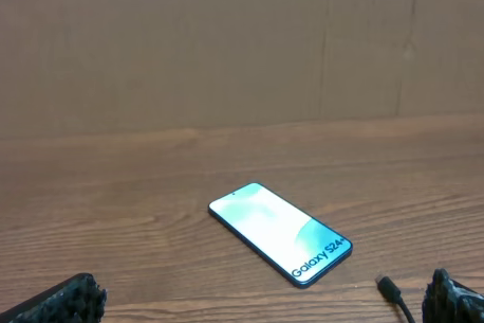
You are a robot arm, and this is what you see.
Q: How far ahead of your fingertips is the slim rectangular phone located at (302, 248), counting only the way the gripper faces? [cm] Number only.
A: 19.8
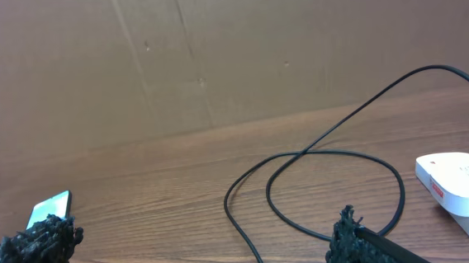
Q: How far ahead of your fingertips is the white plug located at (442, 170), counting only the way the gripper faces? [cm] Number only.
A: 17.6
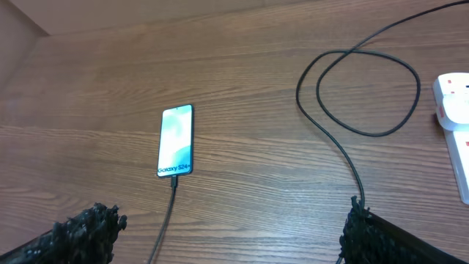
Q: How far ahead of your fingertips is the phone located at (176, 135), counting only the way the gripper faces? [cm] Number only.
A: 38.3
